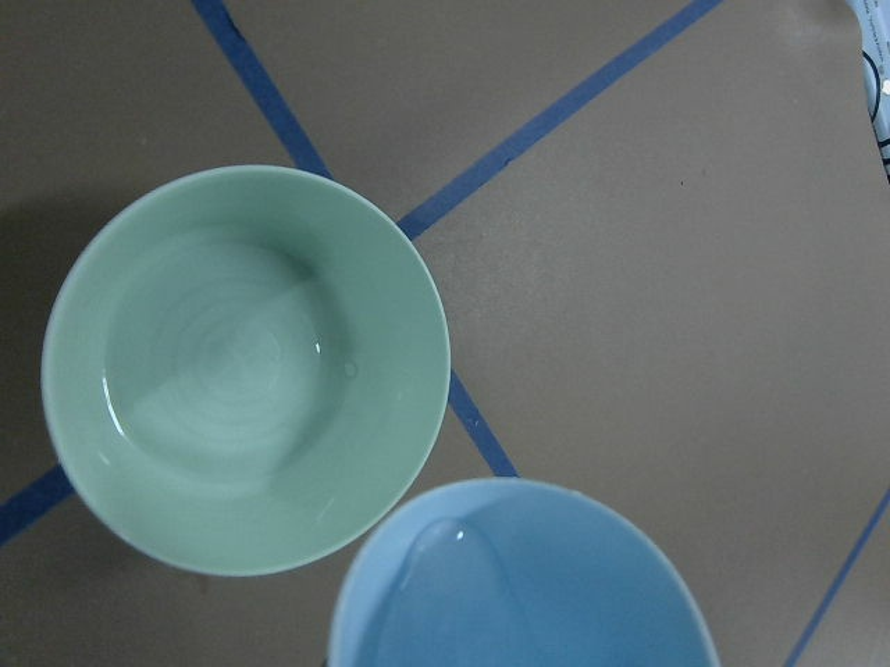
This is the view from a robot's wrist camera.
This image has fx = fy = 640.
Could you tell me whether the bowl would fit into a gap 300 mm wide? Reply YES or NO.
YES

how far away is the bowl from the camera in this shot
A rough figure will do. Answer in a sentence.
The camera is 226 mm from the bowl.

